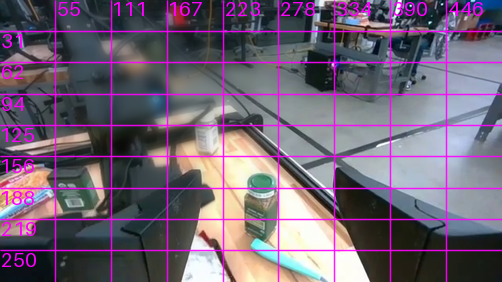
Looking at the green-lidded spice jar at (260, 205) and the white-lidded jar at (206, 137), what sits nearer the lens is the green-lidded spice jar.
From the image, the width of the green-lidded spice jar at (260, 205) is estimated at 0.053 m.
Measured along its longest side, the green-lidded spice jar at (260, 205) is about 0.112 m.
